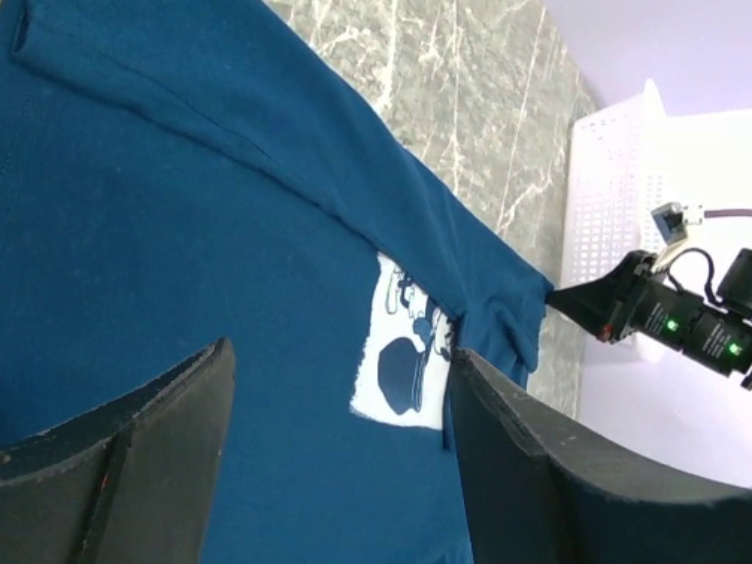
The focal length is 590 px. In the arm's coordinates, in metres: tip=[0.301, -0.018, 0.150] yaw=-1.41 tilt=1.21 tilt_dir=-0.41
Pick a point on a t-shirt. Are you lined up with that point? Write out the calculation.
T-shirt: pixel (187, 226)
Spot straight below the gripper: (63, 335)
Offset right in the picture ≈ 0.059 m
Offset up in the picture ≈ 0.050 m
Picture right, in the arm's axes = (cos(yaw), sin(yaw)) = (cos(-1.41), sin(-1.41)) = (0.160, -0.987)
Picture up, in the arm's axes = (-sin(yaw), cos(yaw)) = (0.987, 0.160)
Move = offset right * picture right + offset up * picture up = 0.059 * (0.160, -0.987) + 0.050 * (0.987, 0.160) = (0.059, -0.050) m
Target = tip + move = (0.301, -0.018) + (0.059, -0.050) = (0.360, -0.068) m
Length of the move = sqrt(0.059^2 + (-0.050)^2) = 0.077 m
Lined up (within 0.02 m)? 0.077 >= 0.02, so no
